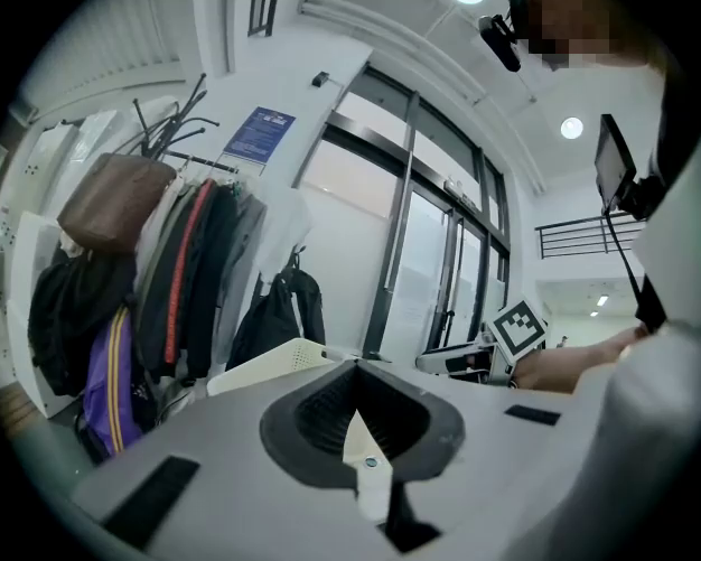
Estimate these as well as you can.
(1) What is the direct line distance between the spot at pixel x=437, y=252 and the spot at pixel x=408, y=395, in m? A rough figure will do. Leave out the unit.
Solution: 1.91
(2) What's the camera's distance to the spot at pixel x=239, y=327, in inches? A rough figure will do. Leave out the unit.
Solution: 22
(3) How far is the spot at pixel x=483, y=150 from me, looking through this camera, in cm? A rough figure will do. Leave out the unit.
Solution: 231
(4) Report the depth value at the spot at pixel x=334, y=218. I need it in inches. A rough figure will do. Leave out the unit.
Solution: 52
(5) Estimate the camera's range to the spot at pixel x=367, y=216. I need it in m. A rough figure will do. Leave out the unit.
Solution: 1.43
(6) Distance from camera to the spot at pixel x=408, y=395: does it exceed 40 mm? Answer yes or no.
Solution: Yes
